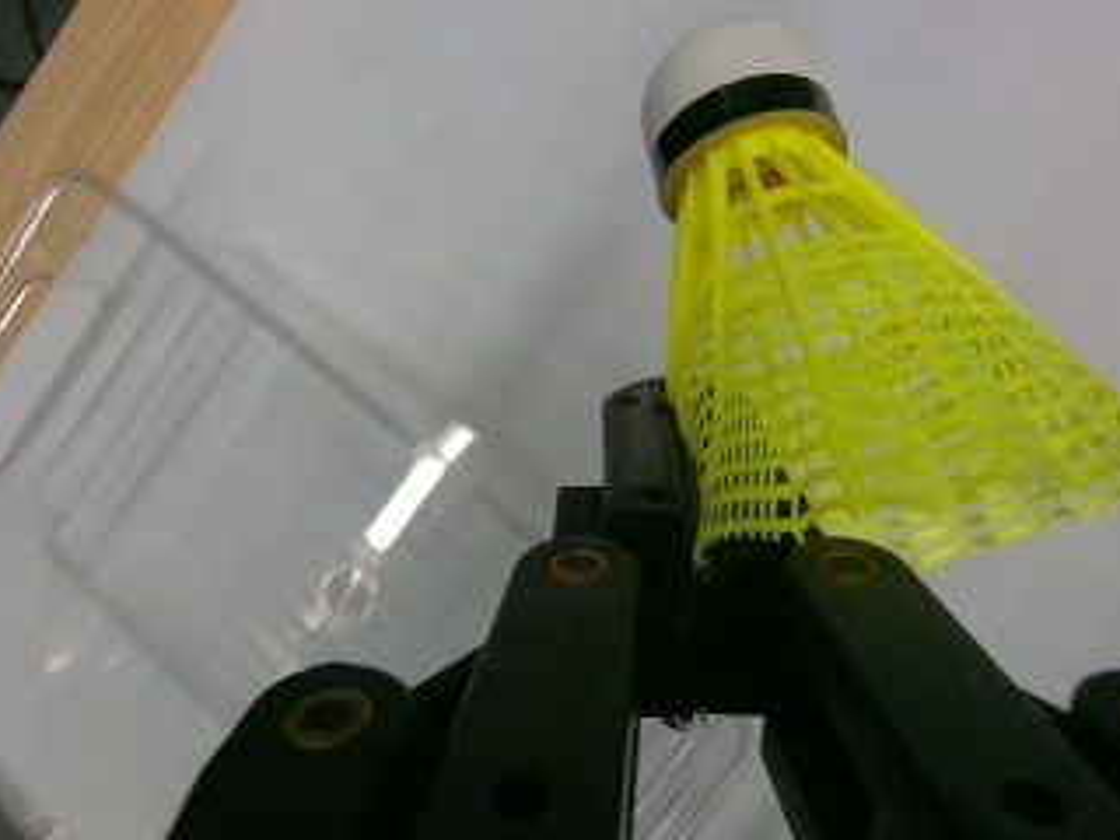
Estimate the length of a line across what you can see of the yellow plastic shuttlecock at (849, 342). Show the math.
Actual span ≈ 4.0 cm
Edge pixels: (700, 486), (947, 248)
Span in the image = √((947 - 700)² + (486 - 248)²) = 343 px
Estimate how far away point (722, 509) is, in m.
0.083
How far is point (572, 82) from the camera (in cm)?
27.2
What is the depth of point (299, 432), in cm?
28.8
